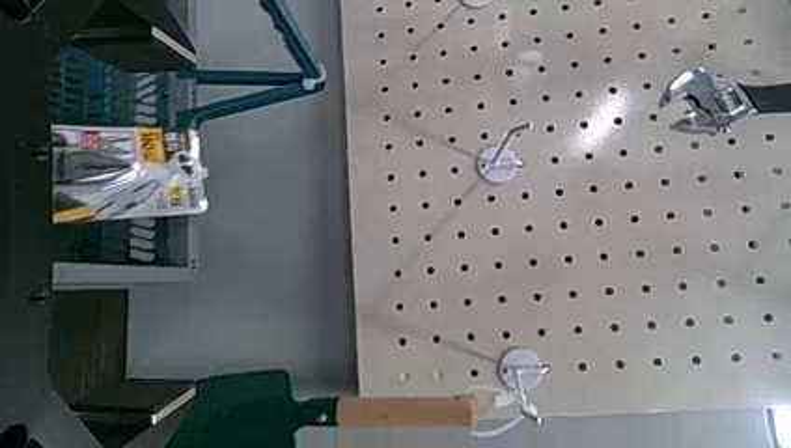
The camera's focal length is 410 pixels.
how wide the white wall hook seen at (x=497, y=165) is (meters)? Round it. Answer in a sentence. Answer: It's about 0.03 m across.
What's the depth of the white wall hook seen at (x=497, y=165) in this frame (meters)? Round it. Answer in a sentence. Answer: That's 0.35 m.
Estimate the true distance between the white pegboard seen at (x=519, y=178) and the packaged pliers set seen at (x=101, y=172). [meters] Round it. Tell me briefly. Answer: Around 0.32 m.
